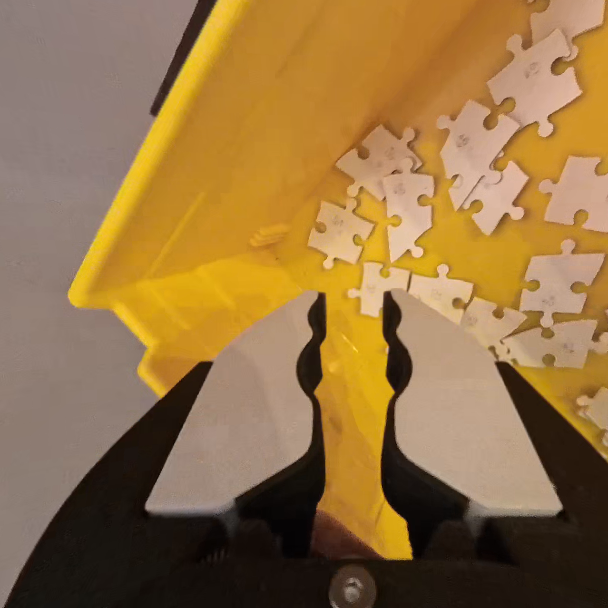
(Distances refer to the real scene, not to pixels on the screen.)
From point 509,346 to point 524,310 it is 19 mm.
From the lens, point 189,278 is about 176 mm away.
The estimated depth of point 509,346 from the camera is 173 mm.
Relative to the camera, point 57,483 sits at a depth of 441 mm.
Comparing point 85,220 with point 524,310, the nearer to the camera is point 524,310.
Of point 7,376 and point 134,75, the one with the larger depth is point 7,376.
From point 7,376 to point 85,220 it is 222 mm.
